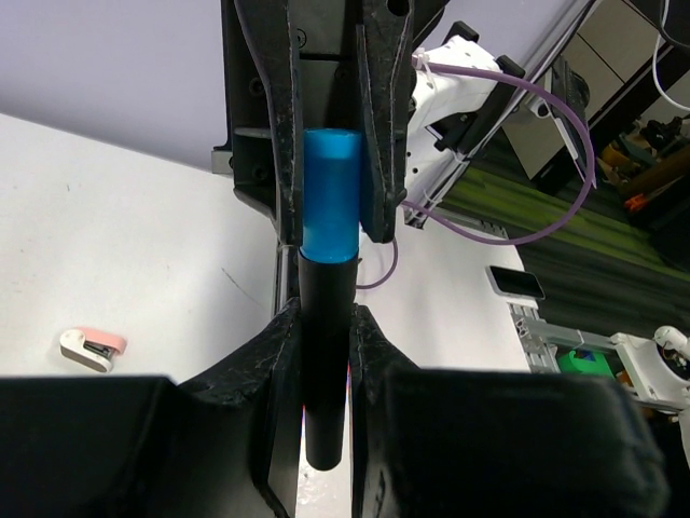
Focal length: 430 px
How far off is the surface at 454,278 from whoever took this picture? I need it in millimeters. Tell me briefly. It's about 898 mm away.
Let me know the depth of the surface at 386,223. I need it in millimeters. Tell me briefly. 110 mm, roughly.
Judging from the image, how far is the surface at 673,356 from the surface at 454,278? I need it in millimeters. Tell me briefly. Looks like 500 mm.
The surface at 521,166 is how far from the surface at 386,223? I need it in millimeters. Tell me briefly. Straight line: 3792 mm.
